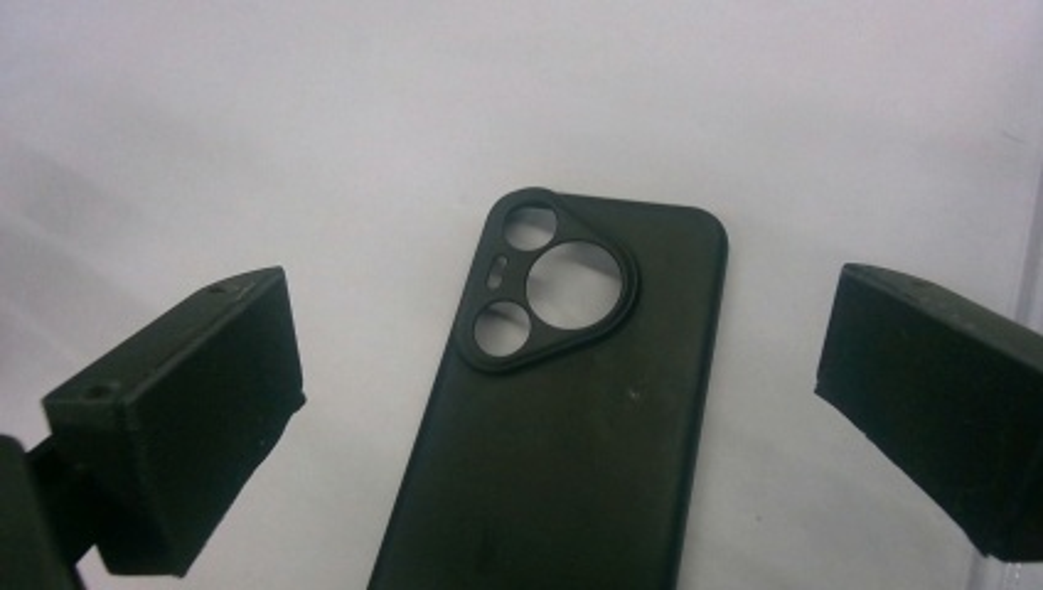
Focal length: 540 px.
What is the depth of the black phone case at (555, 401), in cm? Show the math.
Physical span ≈ 7.4 cm
Edge pixels: (435, 383), (700, 424)
Apparent span = √((700 − 435)² + (424 − 383)²) = 268 px
Depth = focal length × physical span ÷ apparent span = 540 × 7.4 ÷ 268 = 14.9 cm
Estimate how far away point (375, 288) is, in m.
0.187
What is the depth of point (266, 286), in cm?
8.3
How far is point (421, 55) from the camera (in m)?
0.230
